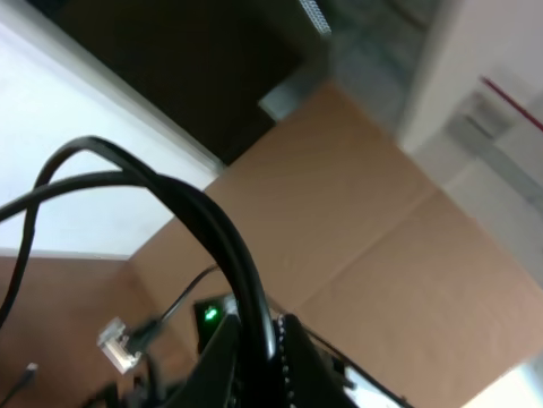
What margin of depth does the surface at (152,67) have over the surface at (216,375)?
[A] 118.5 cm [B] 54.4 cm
B
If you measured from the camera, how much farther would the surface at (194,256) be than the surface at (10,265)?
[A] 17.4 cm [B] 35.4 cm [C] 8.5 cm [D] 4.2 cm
B
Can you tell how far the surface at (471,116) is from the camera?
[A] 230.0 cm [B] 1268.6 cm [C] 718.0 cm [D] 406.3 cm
A
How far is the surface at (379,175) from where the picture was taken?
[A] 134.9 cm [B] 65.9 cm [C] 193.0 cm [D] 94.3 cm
D
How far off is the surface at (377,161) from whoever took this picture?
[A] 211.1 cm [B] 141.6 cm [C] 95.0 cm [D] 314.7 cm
C
